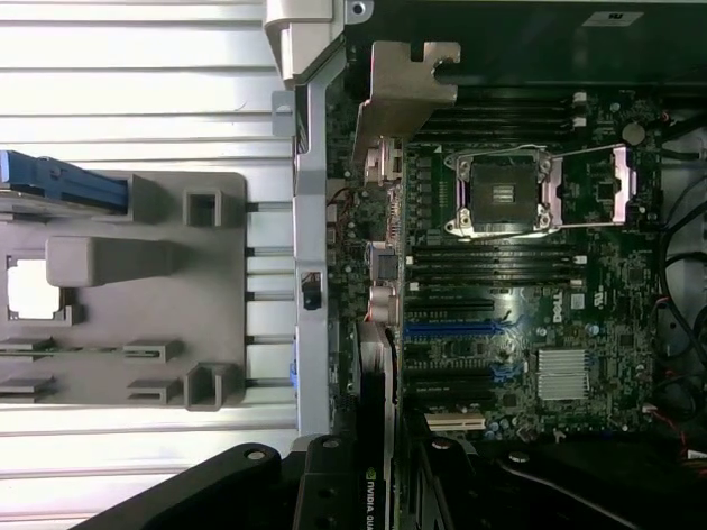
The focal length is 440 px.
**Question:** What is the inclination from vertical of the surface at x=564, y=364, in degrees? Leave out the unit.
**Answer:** 88

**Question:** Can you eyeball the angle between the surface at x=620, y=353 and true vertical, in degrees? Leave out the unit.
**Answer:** 89

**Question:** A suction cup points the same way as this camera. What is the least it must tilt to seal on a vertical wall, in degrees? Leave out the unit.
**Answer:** 88

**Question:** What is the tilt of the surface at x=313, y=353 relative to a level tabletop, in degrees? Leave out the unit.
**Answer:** 3

